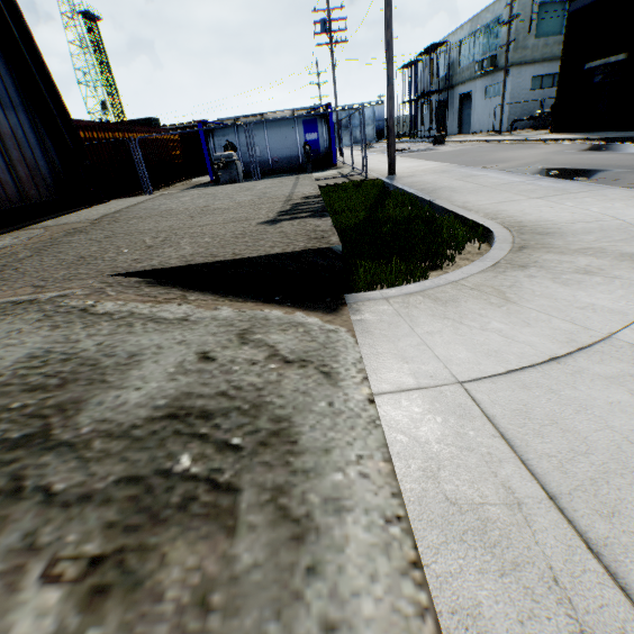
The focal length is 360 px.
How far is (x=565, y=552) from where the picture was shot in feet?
4.12

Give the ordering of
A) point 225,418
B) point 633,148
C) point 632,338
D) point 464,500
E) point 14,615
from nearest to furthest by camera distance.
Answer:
point 14,615, point 464,500, point 225,418, point 632,338, point 633,148

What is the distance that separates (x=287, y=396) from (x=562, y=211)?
5375 mm

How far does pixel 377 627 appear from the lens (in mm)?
1093

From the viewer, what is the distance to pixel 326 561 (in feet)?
4.09

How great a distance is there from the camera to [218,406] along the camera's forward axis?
1880 millimetres

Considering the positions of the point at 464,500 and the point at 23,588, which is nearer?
the point at 23,588

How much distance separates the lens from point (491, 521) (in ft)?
4.53

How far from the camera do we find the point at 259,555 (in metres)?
1.24

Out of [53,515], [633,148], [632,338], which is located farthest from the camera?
[633,148]

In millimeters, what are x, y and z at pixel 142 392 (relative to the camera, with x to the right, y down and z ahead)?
(-929, 401, 1908)

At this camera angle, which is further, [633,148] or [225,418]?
[633,148]

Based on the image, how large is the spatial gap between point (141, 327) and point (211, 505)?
1542mm

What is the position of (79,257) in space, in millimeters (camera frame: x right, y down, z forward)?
(-2702, -672, 4052)

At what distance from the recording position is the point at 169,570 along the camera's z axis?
117 cm

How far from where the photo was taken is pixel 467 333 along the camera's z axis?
260 cm

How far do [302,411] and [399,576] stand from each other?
854 mm

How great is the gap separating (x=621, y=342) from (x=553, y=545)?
1.62m

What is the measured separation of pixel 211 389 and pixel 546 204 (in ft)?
20.3

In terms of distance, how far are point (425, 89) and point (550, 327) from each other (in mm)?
47401

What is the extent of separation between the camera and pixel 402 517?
1.43 meters

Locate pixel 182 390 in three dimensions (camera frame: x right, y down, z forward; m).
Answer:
(-0.73, 0.40, 1.96)
